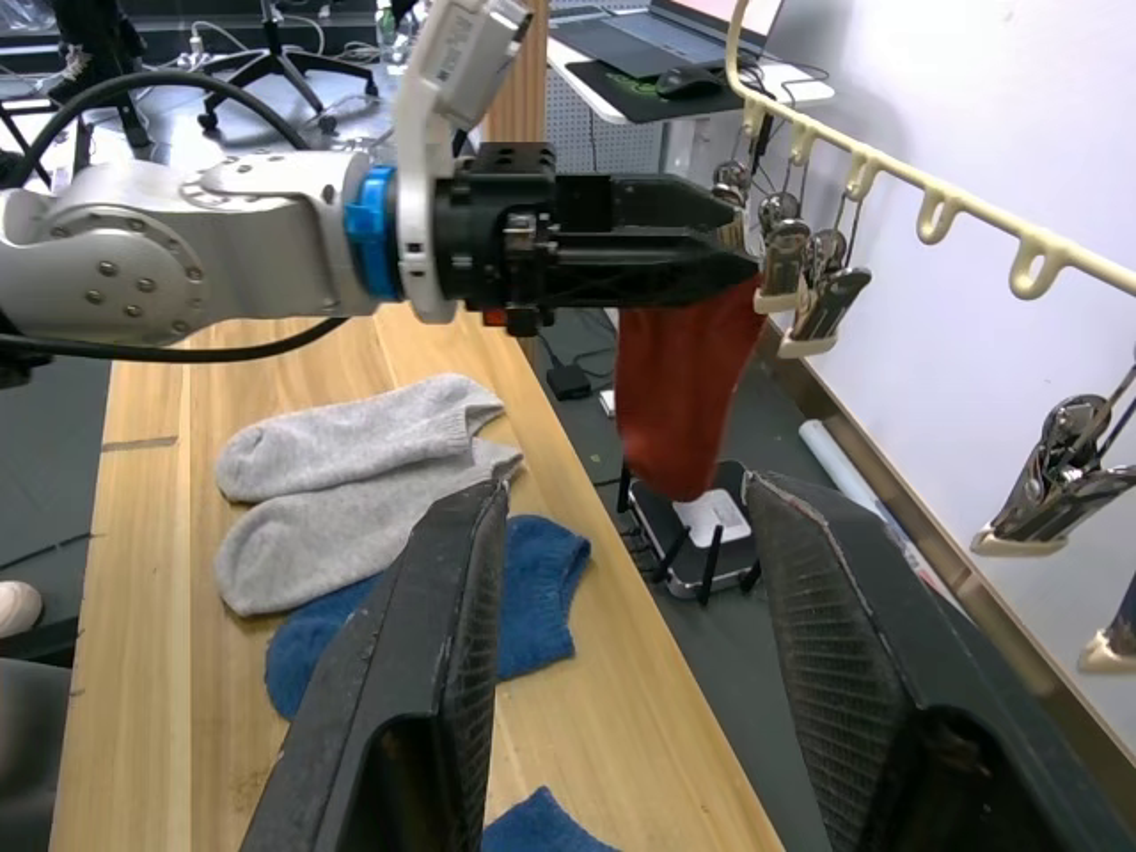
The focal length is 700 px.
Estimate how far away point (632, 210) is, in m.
0.27
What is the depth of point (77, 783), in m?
0.31
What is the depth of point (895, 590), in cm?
6.8
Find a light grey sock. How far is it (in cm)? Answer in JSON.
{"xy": [332, 444], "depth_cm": 46.4}
